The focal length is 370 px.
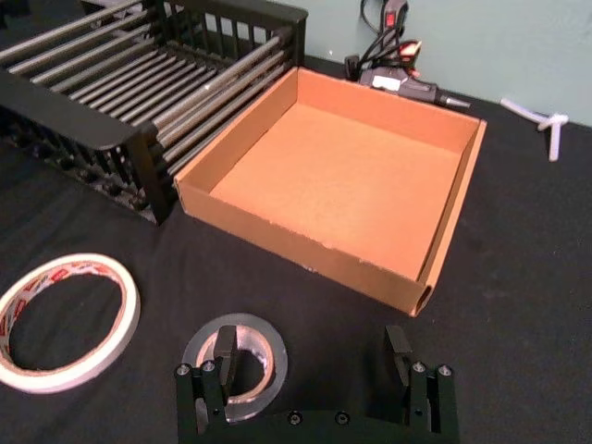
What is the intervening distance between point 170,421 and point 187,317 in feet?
0.21

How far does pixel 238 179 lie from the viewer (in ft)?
1.09

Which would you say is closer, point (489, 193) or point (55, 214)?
point (55, 214)

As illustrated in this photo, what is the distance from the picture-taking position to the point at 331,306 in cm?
25.4

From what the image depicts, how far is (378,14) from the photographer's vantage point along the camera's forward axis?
1.375 feet

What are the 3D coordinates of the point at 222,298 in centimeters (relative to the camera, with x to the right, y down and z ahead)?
(-5.4, 5.0, 25.7)

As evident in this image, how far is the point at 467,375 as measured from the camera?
225mm

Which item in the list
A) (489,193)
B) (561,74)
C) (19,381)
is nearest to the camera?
(19,381)

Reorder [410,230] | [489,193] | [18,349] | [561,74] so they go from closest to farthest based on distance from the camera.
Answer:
[18,349] < [410,230] < [489,193] < [561,74]

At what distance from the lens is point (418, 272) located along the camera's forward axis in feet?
0.89

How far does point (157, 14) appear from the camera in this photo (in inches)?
17.53

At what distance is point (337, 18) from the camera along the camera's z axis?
0.45m

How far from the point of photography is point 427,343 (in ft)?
0.78

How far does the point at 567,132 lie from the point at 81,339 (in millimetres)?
490

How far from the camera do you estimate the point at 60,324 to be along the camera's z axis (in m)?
0.24

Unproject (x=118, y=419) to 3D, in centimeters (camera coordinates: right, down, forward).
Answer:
(-10.2, 10.9, 20.5)

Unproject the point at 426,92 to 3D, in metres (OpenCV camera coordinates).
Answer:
(0.140, -0.148, 0.396)

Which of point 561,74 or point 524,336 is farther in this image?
point 561,74

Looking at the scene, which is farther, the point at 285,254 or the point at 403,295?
the point at 285,254

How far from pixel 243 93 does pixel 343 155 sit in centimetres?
11.2

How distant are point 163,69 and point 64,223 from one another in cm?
24.2

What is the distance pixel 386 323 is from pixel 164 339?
14.7cm

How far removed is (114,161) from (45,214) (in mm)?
91
